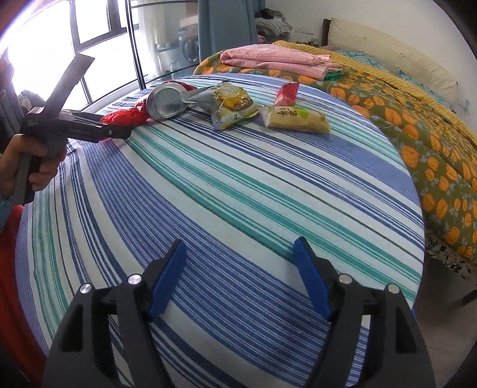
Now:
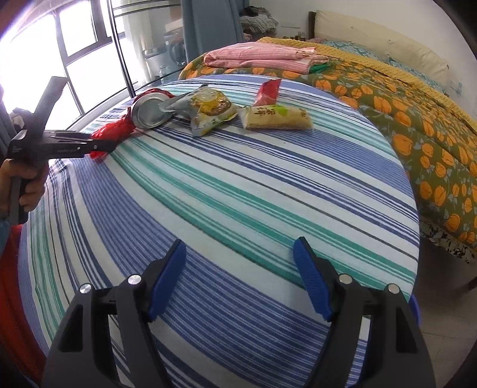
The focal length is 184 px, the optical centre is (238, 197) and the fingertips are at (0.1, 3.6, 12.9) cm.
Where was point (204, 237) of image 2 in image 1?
[229, 228]
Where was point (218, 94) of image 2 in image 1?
[240, 90]
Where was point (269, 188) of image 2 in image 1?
[292, 185]
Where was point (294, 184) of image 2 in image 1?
[314, 183]
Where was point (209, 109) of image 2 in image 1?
[232, 104]
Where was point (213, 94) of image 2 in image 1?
[236, 90]
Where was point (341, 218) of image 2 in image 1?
[357, 219]
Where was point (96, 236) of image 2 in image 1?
[108, 221]
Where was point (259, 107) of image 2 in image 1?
[281, 107]
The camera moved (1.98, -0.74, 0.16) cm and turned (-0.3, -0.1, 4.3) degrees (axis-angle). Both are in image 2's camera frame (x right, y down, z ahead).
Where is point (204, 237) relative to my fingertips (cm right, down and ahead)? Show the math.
Match in image 1: (229, 228)
Lens distortion: small
With the camera's turn undone = (229, 228) rotated by (0.3, 0.1, -4.3) degrees = (232, 228)
Parallax in x = 232 - 204 = 28 px
Pixels from centre = 232 - 238 = -6 px
Depth = (focal length * move right - pixels from centre * move ahead) / parallax = (184 * 1.98 - (-6) * 0.16) / 28 = (364.32 - (-0.96)) / 28 = 365.28 / 28 = 13.0 cm
Right of the camera = (x - centre x) * depth / focal length = (204 - 238) * 13.0 / 184 = -2.4 cm
Down from the camera = (y - centre y) * depth / focal length = (237 - 197) * 13.0 / 184 = 2.8 cm
From the fingertips = (right, down, depth) - fingertips = (-2.4, 2.8, 13.0) - (0.1, 3.6, 12.9) = (-2.5, -0.8, 0.1) cm
Between the fingers? maybe
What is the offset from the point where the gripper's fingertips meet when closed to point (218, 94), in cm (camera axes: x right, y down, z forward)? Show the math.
Match in image 1: (240, 90)
Lens distortion: too large to triangulate
Estimated depth ≈ 22.3 cm
Right of the camera ≈ -2.7 cm
Down from the camera ≈ -14.2 cm
From the fingertips = (right, down, depth) - fingertips = (-2.7, -14.2, 22.3) - (0.1, 3.6, 12.9) = (-2.8, -17.8, 9.4) cm
Between the fingers? no
